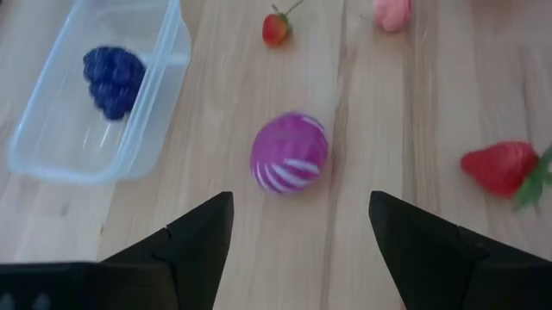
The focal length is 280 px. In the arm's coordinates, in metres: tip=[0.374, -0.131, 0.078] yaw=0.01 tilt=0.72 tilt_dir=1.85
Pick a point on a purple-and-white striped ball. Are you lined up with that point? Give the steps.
Purple-and-white striped ball: pixel (288, 158)
Going straight down, the gripper lands at: (323, 227)
Offset right in the image ≈ -0.014 m
Offset up in the image ≈ 0.035 m
Image right, in the arm's axes = (cos(yaw), sin(yaw)) = (cos(0.01), sin(0.01)) = (1.000, 0.010)
Image up, in the arm's axes = (-sin(yaw), cos(yaw)) = (-0.010, 1.000)
Move = offset right × image right + offset up × image up = -0.014 × (1.000, 0.010) + 0.035 × (-0.010, 1.000) = (-0.014, 0.035) m
Goal = tip + move = (0.374, -0.131) + (-0.014, 0.035) = (0.360, -0.096) m
Length of the move = √((-0.014)² + 0.035²) = 0.038 m
Lined up (within 0.02 m)? 0.038 ≥ 0.02, so no
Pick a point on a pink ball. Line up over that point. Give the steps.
Pink ball: pixel (399, 14)
Going straight down, the gripper lands at: (323, 227)
Offset right in the image ≈ 0.065 m
Offset up in the image ≈ 0.145 m
Image right, in the arm's axes = (cos(yaw), sin(yaw)) = (cos(0.01), sin(0.01)) = (1.000, 0.010)
Image up, in the arm's axes = (-sin(yaw), cos(yaw)) = (-0.010, 1.000)
Move = offset right × image right + offset up × image up = 0.065 × (1.000, 0.010) + 0.145 × (-0.010, 1.000) = (0.064, 0.146) m
Goal = tip + move = (0.374, -0.131) + (0.064, 0.146) = (0.438, 0.015) m
Length of the move = √(0.064² + 0.146²) = 0.159 m
Lined up before the move (within 0.02 m)? 0.159 ≥ 0.02, so no
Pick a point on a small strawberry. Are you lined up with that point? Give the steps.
Small strawberry: pixel (506, 167)
Going straight down, the gripper lands at: (323, 227)
Offset right in the image ≈ 0.101 m
Offset up in the image ≈ 0.025 m
Image right, in the arm's axes = (cos(yaw), sin(yaw)) = (cos(0.01), sin(0.01)) = (1.000, 0.010)
Image up, in the arm's axes = (-sin(yaw), cos(yaw)) = (-0.010, 1.000)
Move = offset right × image right + offset up × image up = 0.101 × (1.000, 0.010) + 0.025 × (-0.010, 1.000) = (0.101, 0.026) m
Goal = tip + move = (0.374, -0.131) + (0.101, 0.026) = (0.475, -0.105) m
Length of the move = √(0.101² + 0.026²) = 0.104 m
Lined up (within 0.02 m)? 0.104 ≥ 0.02, so no
